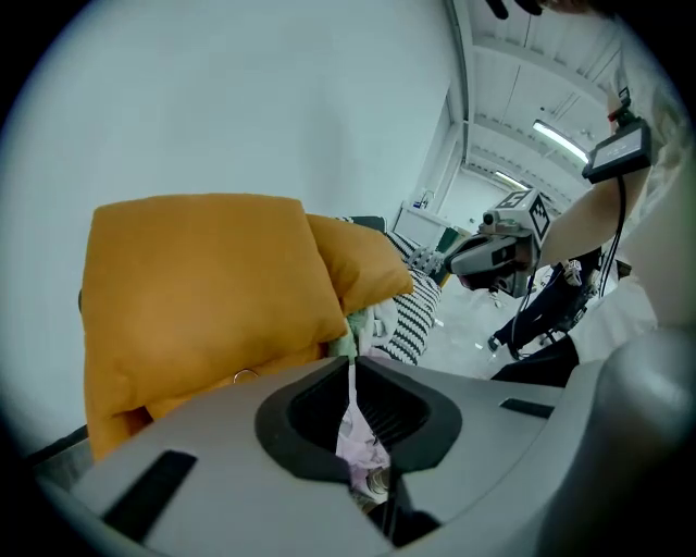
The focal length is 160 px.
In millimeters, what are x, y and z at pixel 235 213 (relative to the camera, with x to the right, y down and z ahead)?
(-232, -132, 284)

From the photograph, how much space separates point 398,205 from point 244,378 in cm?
161.3

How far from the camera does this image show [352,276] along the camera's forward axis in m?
0.473

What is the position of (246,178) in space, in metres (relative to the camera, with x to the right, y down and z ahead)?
(-0.305, -0.295, 0.397)

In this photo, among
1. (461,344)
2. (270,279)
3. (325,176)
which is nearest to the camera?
(270,279)

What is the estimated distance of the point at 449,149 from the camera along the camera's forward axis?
2207mm

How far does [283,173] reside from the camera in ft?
1.584

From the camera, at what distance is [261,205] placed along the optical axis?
33.0 cm

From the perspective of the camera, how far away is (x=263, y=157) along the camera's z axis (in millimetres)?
400

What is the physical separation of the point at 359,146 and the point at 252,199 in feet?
2.116

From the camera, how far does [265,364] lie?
0.287m

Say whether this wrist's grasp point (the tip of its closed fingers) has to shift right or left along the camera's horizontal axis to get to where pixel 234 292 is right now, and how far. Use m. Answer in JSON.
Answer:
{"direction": "left", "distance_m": 0.192}

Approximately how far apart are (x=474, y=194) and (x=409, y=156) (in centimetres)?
504.3

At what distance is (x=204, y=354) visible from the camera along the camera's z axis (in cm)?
18.3

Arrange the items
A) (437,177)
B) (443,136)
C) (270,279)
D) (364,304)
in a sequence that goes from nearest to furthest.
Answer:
(270,279) < (364,304) < (443,136) < (437,177)

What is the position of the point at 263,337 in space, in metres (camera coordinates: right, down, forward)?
(-0.140, 0.098, 0.243)

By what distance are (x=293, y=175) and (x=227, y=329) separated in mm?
540

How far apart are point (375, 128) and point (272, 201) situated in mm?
757

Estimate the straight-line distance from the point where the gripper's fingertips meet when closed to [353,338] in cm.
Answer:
39.5

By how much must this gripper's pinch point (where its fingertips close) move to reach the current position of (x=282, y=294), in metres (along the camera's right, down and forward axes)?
(-0.126, -0.025, 0.166)

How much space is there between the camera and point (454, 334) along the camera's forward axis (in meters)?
1.289

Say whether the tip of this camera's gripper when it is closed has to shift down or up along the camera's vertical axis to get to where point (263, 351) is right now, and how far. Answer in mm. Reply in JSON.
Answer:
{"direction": "down", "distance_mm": 70}

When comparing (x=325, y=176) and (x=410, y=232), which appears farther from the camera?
(x=410, y=232)

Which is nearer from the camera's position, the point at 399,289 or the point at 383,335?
the point at 383,335

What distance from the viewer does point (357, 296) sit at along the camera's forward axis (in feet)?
1.564

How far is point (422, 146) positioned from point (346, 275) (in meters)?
1.557

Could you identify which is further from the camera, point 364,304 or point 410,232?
point 410,232
